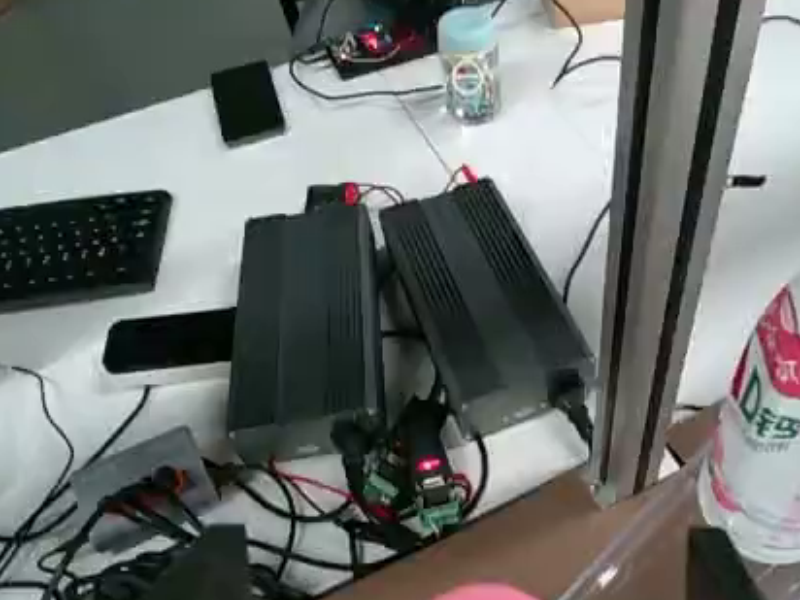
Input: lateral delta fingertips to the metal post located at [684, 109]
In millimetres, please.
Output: Right 74 millimetres.
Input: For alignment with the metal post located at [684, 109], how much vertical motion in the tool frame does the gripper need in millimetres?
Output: Up 105 millimetres.
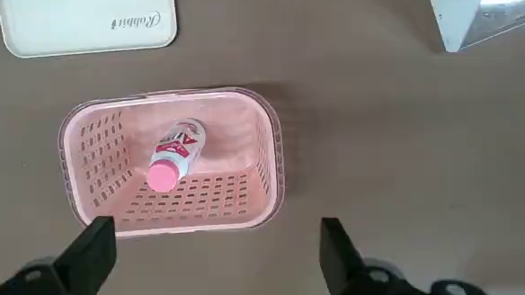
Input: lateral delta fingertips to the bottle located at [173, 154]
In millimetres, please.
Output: Left 83 millimetres.
